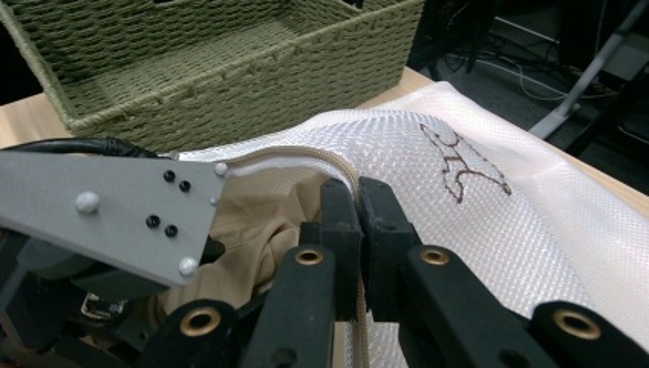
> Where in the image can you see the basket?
231,92
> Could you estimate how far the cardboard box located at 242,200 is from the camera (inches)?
Not found.
